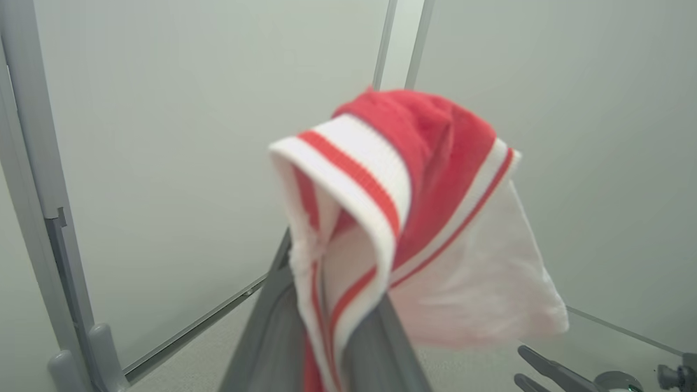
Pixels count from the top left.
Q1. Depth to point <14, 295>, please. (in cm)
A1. 46.8

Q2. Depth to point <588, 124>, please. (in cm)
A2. 79.7

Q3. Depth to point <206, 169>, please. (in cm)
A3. 69.7

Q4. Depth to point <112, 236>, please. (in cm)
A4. 57.6

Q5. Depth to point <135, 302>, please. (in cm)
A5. 68.5

